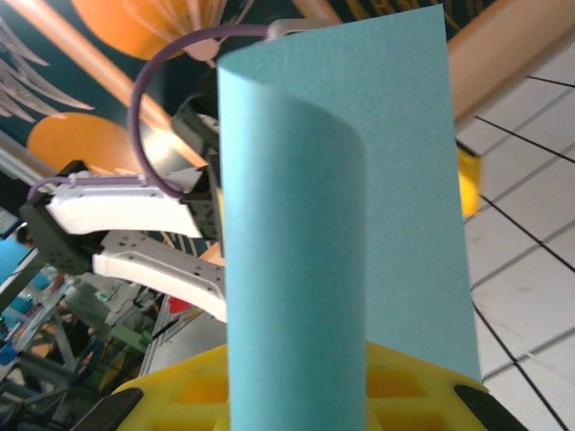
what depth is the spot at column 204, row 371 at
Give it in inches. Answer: Around 2.8 inches.
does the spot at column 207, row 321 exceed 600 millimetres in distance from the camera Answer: Yes
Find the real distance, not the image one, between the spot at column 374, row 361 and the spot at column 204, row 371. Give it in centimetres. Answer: Around 3.5 centimetres, point to point.
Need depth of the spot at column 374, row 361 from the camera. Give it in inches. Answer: Maybe 2.9 inches.
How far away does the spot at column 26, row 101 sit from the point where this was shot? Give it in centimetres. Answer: About 66.7 centimetres from the camera.
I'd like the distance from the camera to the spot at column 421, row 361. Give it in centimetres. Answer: The depth is 7.2 centimetres.
